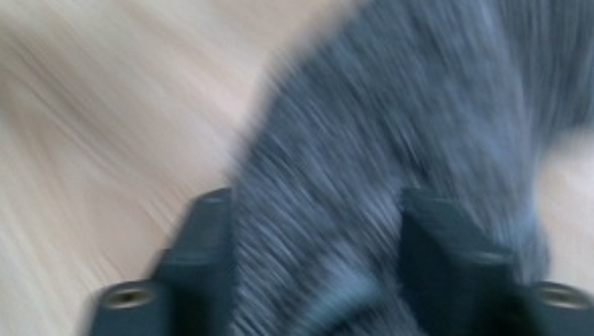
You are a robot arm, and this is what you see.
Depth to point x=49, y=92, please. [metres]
0.225 metres
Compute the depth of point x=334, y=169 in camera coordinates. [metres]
0.149 metres
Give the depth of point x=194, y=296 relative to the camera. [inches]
2.7 inches
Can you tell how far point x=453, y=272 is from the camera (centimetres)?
7.2 centimetres
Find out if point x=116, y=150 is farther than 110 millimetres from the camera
Yes
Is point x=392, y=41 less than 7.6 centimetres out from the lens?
No
